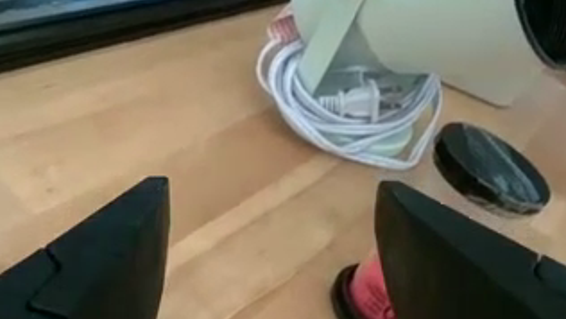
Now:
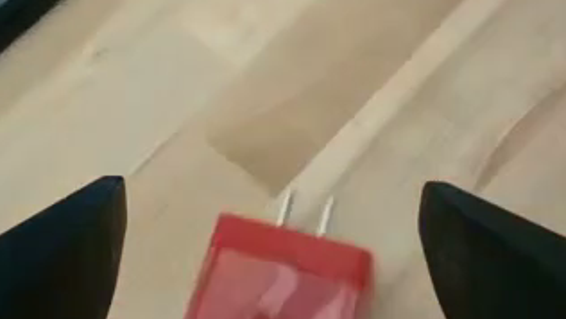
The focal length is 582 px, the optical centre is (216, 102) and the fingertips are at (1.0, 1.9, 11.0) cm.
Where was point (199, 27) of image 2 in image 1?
[7, 172]
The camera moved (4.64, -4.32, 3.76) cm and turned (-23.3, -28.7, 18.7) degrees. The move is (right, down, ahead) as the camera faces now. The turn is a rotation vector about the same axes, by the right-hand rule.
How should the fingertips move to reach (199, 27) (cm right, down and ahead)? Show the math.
Same point in image 1: (7, 172)
Lens distortion: small
Without the rotation = (7, 172) rotated by (23.3, 28.7, -18.7) degrees = (298, -54)
Shift in x = 298 - 199 = 99 px
Pixels from centre = 298 - 216 = 82 px
Depth = (focal length * move right - pixels from centre * move ahead) / shift = (582 * 4.64 - 82 * 3.76) / 99 = (2700.48 - 308.32) / 99 = 2392.16 / 99 = 24.2 cm
Right of the camera = (x - centre x) * depth / focal length = (199 - 216) * 24.2 / 582 = -0.7 cm
Down from the camera = (y - centre y) * depth / focal length = (27 - 102) * 24.2 / 582 = -3.1 cm
Offset = (right, down, depth) - fingertips = (-0.7, -3.1, 24.2) - (1.0, 1.9, 11.0) = (-1.7, -5.0, 13.2) cm
Is that point where the fingertips would close? no
